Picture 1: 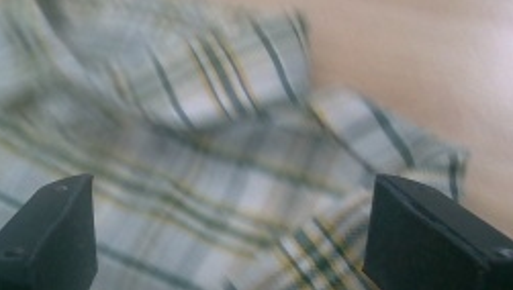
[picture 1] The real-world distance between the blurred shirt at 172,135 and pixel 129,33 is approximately 7 centimeters.
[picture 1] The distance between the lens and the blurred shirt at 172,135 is 15 centimeters.
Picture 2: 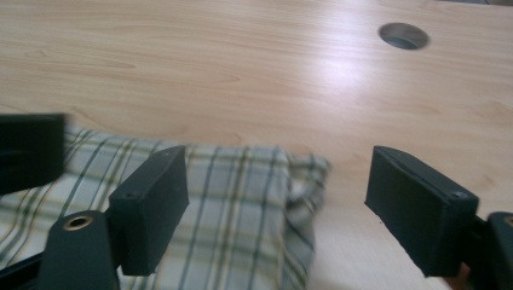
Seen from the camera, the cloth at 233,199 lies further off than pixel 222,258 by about 2 centimeters.
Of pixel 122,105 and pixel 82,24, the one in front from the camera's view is pixel 122,105.
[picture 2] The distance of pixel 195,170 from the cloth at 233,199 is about 3 centimeters.
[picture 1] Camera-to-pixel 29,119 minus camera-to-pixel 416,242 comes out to 9 centimeters.
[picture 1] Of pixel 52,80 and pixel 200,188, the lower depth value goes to pixel 200,188.
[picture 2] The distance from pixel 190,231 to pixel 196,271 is 2 centimeters.
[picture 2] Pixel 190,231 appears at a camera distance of 15 centimeters.
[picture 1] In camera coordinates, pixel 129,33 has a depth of 19 centimeters.
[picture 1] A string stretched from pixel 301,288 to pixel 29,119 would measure 12 centimeters.
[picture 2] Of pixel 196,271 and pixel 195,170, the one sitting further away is pixel 195,170.
